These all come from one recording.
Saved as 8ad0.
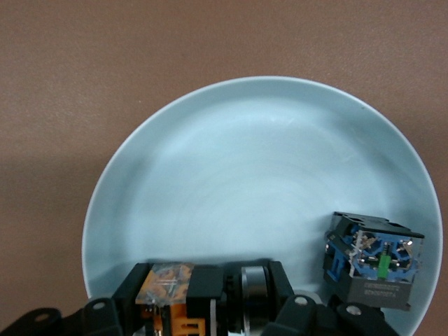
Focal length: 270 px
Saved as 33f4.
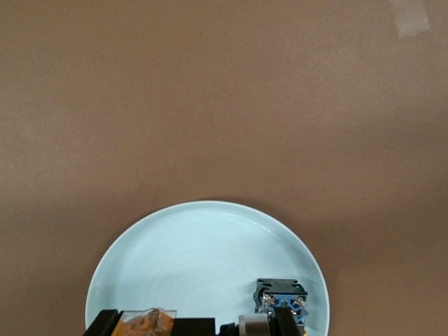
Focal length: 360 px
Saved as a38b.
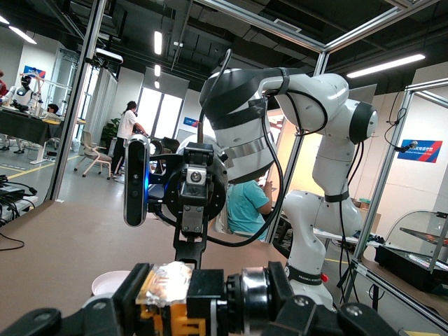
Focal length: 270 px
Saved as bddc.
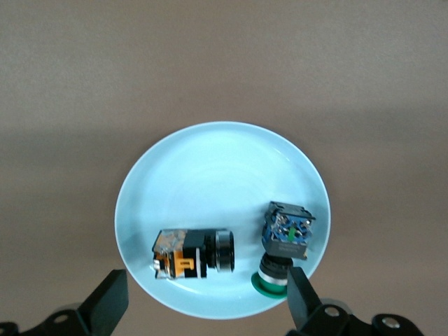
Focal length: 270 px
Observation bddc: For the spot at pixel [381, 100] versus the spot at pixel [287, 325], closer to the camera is the spot at pixel [381, 100].
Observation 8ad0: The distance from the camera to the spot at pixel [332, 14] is 5.5 in.
